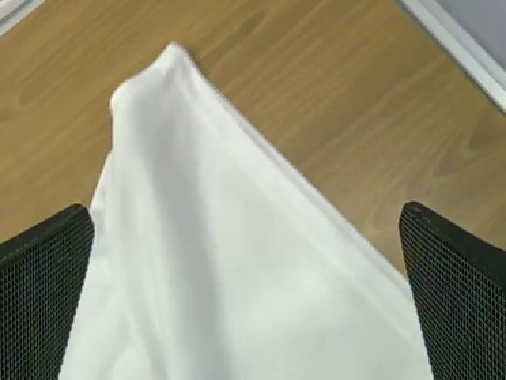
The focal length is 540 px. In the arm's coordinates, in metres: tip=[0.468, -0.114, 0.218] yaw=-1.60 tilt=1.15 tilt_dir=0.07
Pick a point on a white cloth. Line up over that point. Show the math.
White cloth: pixel (246, 337)
Going straight down, the gripper lands at: (320, 258)
Error right in the picture ≈ -0.048 m
Error up in the picture ≈ -0.047 m
Picture right, in the arm's axes = (cos(yaw), sin(yaw)) = (cos(-1.60), sin(-1.60)) = (-0.029, -1.000)
Picture up, in the arm's axes = (-sin(yaw), cos(yaw)) = (1.000, -0.029)
Move = error right × picture right + error up × picture up = -0.048 × (-0.029, -1.000) + (-0.047) × (1.000, -0.029) = (-0.046, 0.049) m
New position = tip + move = (0.468, -0.114) + (-0.046, 0.049) = (0.422, -0.065) m
Distance to move = √((-0.046)² + 0.049²) = 0.067 m
Lined up to begin with (within 0.02 m)? 0.067 ≥ 0.02, so no
